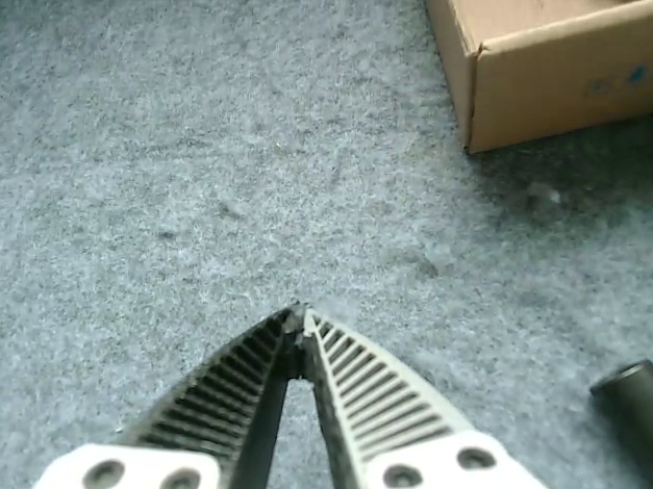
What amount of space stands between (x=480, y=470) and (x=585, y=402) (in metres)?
0.082

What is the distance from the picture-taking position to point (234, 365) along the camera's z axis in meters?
0.104

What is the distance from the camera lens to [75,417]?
182 mm

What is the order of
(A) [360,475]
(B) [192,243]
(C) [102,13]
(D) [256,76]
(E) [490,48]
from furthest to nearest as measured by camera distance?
1. (C) [102,13]
2. (D) [256,76]
3. (B) [192,243]
4. (E) [490,48]
5. (A) [360,475]

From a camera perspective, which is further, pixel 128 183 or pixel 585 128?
pixel 128 183

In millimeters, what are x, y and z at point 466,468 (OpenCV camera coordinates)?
(22, 36, 76)

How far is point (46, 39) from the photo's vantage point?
0.882 ft

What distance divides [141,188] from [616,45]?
0.183 meters

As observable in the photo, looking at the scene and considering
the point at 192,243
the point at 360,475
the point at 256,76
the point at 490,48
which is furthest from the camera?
the point at 256,76

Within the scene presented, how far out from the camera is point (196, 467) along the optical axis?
73 mm

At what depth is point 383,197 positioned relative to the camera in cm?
17.6

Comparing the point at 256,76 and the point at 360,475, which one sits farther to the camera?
the point at 256,76

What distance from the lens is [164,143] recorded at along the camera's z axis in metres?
0.216

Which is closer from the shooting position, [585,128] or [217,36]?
[585,128]

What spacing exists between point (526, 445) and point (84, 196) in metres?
0.206

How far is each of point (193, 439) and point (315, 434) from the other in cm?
8.0

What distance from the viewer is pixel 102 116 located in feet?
0.767

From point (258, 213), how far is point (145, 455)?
12.3 centimetres

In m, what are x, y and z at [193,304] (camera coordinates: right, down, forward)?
(-0.052, 0.023, 0.184)

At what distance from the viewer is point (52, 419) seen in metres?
0.184

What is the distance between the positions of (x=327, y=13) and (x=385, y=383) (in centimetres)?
17.9

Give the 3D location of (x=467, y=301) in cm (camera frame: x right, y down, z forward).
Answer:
(4.6, 1.9, 15.5)

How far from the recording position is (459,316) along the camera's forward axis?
0.505ft
